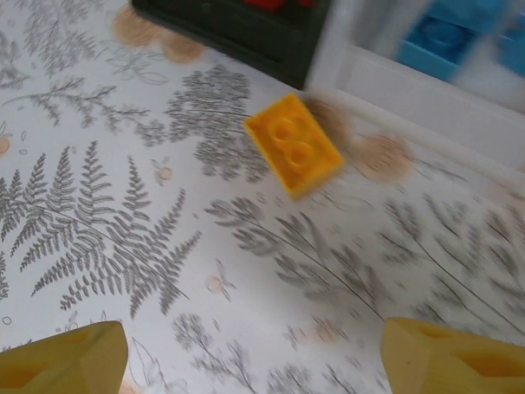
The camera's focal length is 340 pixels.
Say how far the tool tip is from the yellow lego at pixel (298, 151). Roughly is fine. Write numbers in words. Eleven centimetres.
